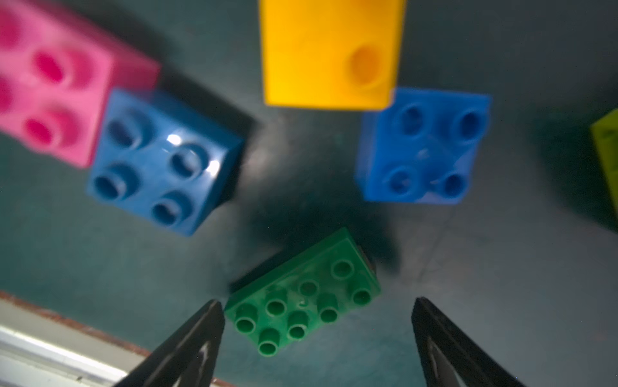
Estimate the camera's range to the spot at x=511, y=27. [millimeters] It's roughly 74 millimetres from the lens.
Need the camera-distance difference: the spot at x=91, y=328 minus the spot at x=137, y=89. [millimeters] The spot at x=91, y=328 is farther by 45 millimetres.
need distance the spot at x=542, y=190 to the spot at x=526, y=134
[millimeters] My estimate is 27 millimetres.
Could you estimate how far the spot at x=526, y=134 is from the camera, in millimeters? About 86 millimetres from the camera.
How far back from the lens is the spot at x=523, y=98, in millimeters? About 81 millimetres from the camera.
